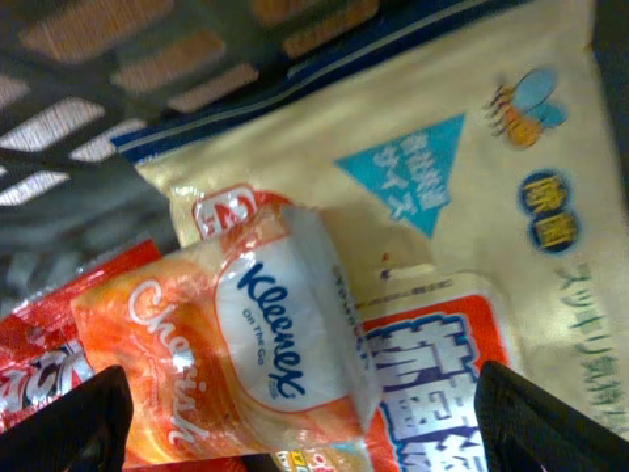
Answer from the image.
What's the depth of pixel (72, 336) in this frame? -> 15.1 cm
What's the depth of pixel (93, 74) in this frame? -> 9.7 cm
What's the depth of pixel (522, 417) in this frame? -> 7.6 cm
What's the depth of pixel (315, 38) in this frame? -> 11.4 cm
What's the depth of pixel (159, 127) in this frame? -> 12.7 cm
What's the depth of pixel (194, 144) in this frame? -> 12.6 cm
